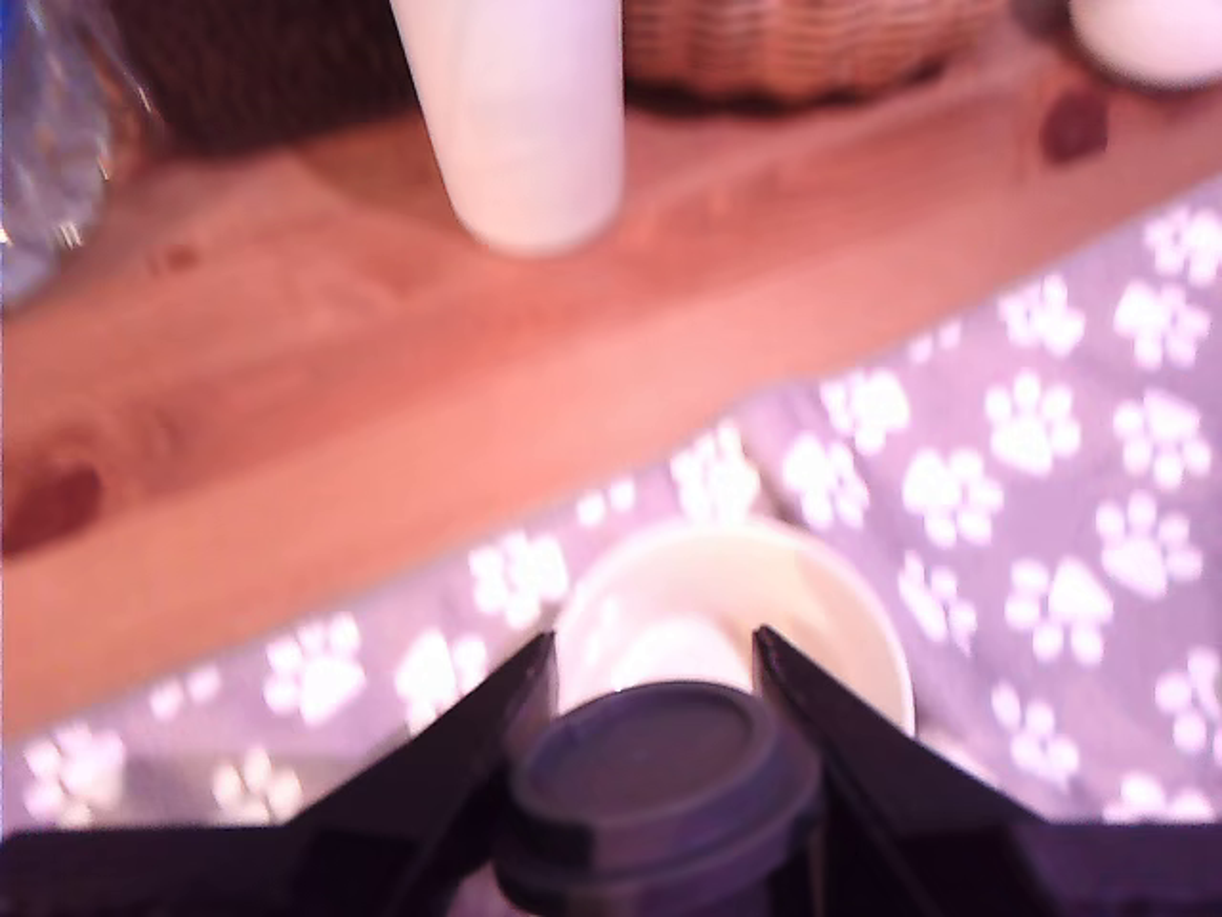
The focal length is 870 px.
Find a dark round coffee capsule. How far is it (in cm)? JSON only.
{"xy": [659, 788], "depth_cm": 8.2}
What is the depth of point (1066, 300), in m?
0.314
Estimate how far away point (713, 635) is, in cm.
26.1
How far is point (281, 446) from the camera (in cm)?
30.8
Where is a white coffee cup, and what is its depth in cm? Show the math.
Pixel: (850, 621)
Edge pixels: (567, 608), (891, 626)
Apparent span = √((891 − 567)² + (626 − 608)²) = 324 px
True span ≈ 7.7 cm
Distance = focal length × true span / apparent span = 870 × 7.7 / 324 = 20.7 cm
